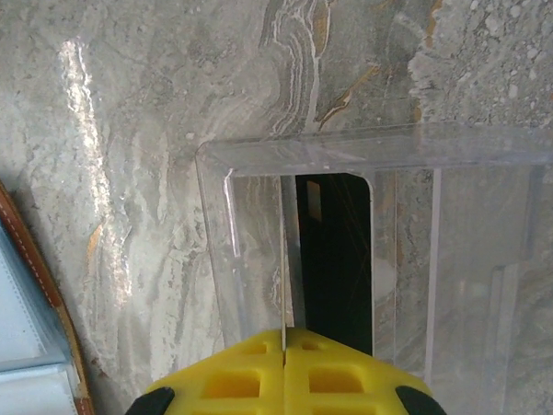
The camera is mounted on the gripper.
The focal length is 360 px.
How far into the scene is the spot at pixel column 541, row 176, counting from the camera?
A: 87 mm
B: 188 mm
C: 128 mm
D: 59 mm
C
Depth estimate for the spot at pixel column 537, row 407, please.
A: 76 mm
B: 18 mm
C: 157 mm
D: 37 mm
C
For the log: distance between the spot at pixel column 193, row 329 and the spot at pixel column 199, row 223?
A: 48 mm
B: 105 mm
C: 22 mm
A
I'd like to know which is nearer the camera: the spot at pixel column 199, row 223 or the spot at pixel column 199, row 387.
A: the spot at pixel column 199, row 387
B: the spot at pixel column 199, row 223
A
